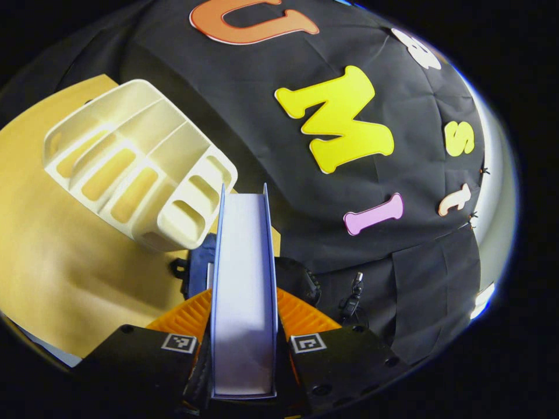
Out of the point at (204, 315) and the shared bookshelf at (138, 166), the one further from the camera is the shared bookshelf at (138, 166).
Looking through the camera, the point at (374, 149) is about 531 mm away.
Measured from the camera, the point at (167, 201) is 269 mm away.
The photo places the point at (353, 162) at a depth of 581 mm.
The point at (369, 219) sits 761 mm from the camera.
